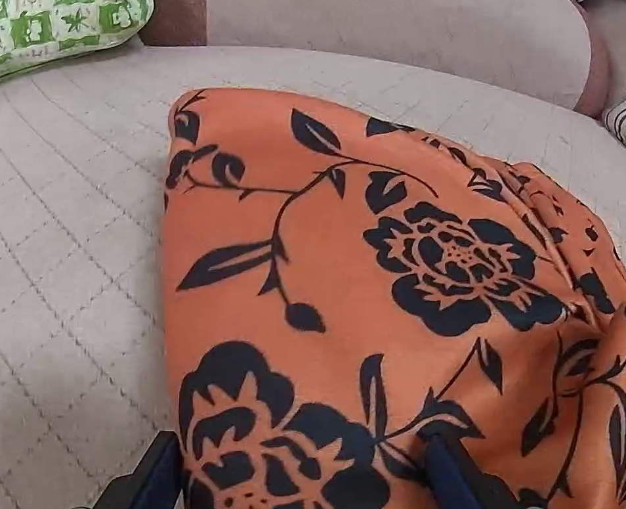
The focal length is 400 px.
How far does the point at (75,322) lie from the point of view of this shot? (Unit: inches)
Looking through the camera, the point at (75,322) is about 6.6 inches away.

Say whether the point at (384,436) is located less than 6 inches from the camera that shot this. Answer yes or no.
yes

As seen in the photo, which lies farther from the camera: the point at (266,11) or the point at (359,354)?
Of the point at (266,11) and the point at (359,354), the more distant from the viewpoint is the point at (266,11).

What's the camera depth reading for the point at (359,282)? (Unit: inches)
The depth of the point at (359,282) is 5.3 inches.

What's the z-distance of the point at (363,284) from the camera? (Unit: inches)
The z-distance from the camera to the point at (363,284) is 5.3 inches.

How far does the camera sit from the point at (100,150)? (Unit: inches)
The point at (100,150) lies at roughly 10.4 inches from the camera.

